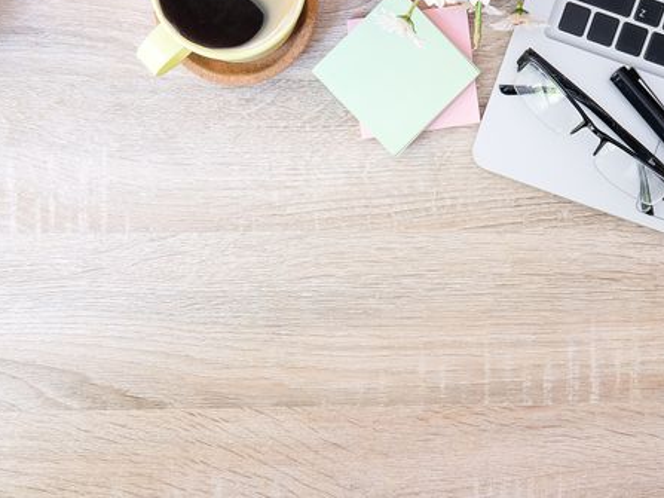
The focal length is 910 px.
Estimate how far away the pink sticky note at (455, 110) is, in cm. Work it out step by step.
Edge pixels: (426, 9), (441, 129)
True size ~ 10.1 cm
Size in the image = sqrt((441 - 426)**2 + (129 - 9)**2) = 121 px
Depth = focal length * true size / size in the image = 910 * 10.1 / 121 = 76.0 cm
